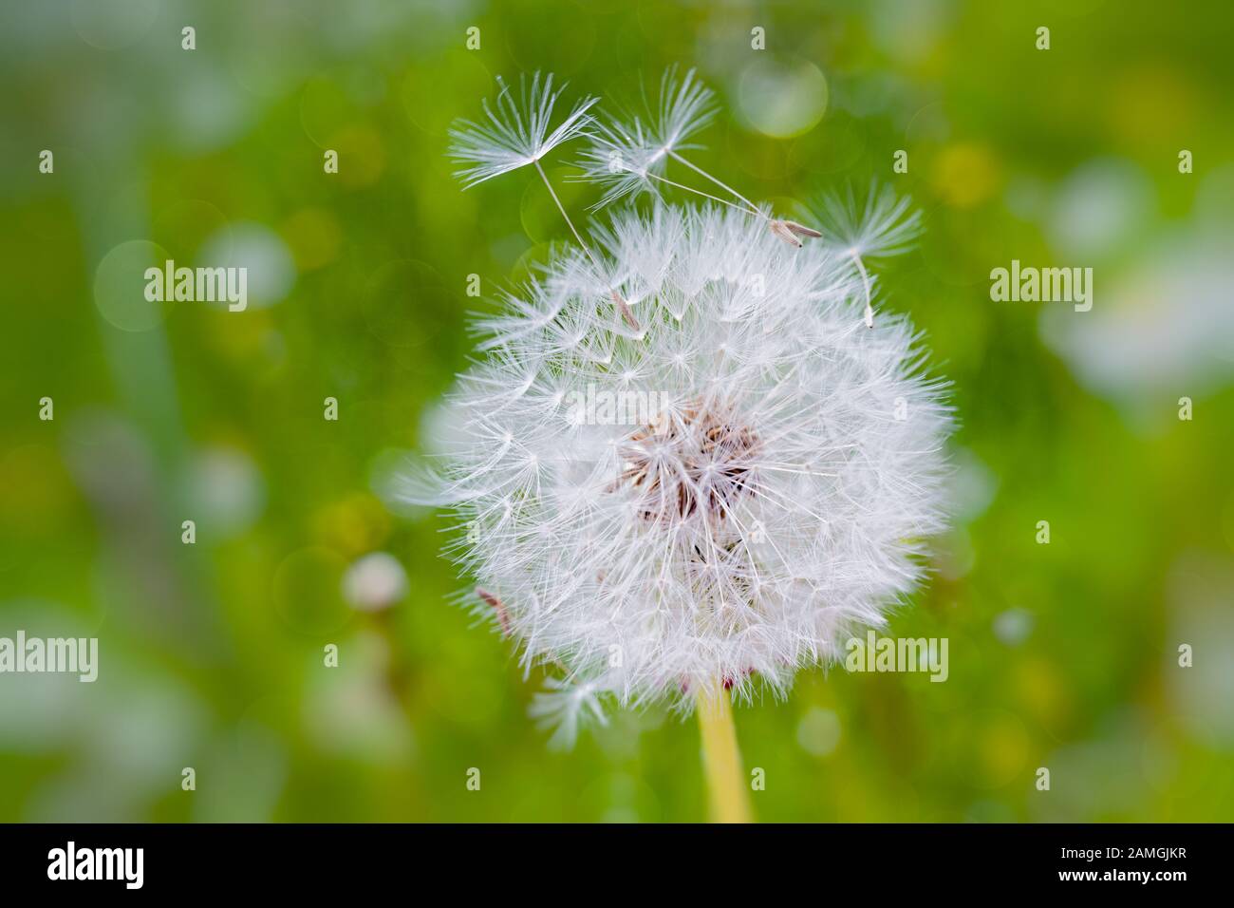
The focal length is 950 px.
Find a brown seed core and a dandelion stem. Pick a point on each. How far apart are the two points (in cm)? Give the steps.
Brown seed core: pixel (689, 463), depth: about 7.7 cm
Dandelion stem: pixel (722, 759), depth: about 8.6 cm
Offset across the image: about 2.7 cm
Depth offset = 8.6 - 7.7 = 0.9 cm
Distance = sqrt(offset across the image^2 + depth offset^2) = sqrt(2.7^2 + 0.9^2) = 2.8 cm
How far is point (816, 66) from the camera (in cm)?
10.9
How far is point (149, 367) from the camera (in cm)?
11.4
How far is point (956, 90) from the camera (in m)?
0.11
